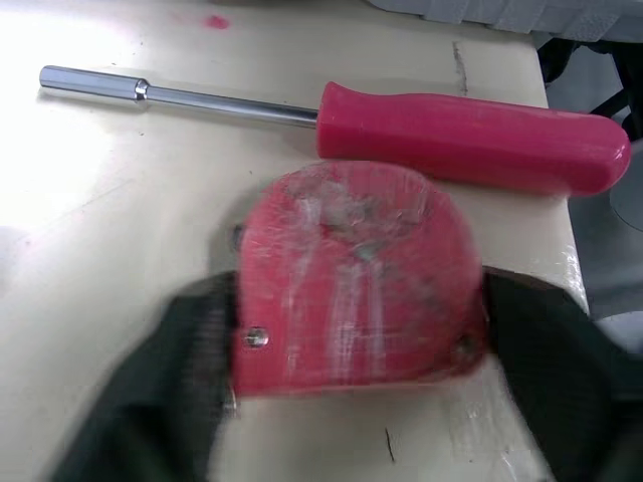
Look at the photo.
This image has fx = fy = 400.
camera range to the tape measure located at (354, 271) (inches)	3.5
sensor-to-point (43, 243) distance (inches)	4.0
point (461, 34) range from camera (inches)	5.5
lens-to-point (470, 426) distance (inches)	3.5
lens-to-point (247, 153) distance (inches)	4.6
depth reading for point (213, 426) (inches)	3.0
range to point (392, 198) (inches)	3.8
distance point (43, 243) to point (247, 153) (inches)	2.3
